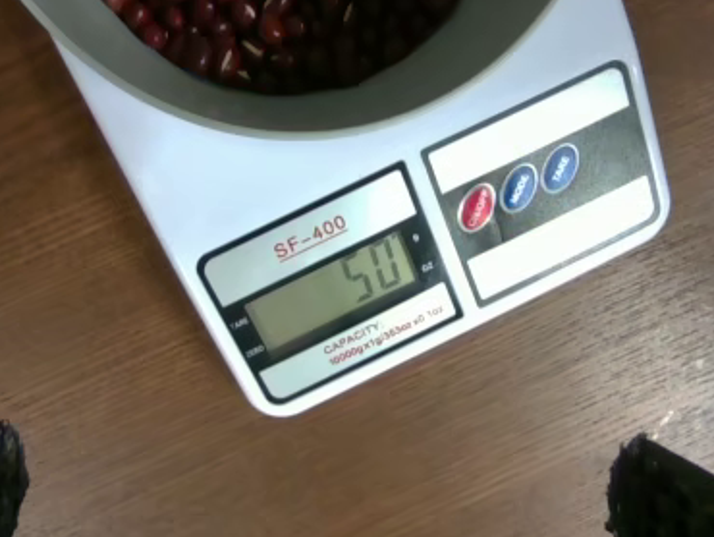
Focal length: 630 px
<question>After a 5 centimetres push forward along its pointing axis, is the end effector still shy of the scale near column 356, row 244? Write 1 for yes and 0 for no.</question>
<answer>1</answer>
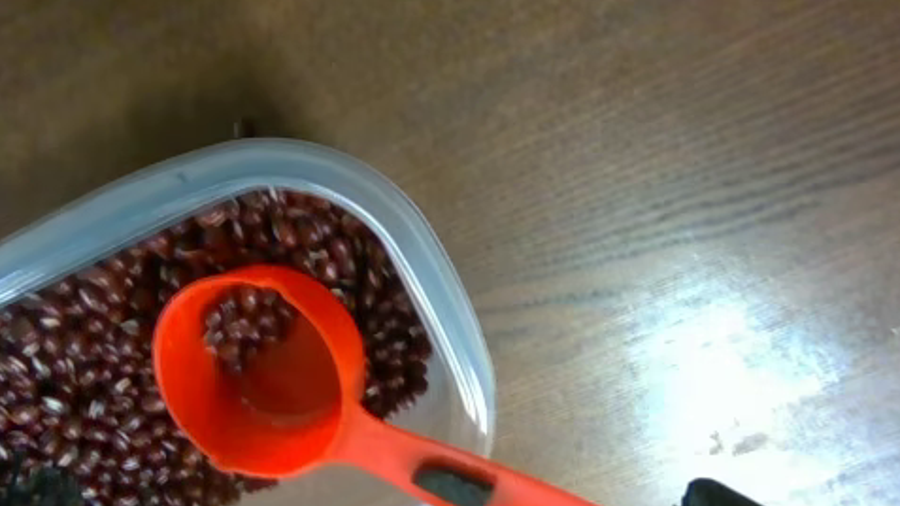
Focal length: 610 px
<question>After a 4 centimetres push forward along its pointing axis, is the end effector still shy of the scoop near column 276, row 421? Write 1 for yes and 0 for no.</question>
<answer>1</answer>
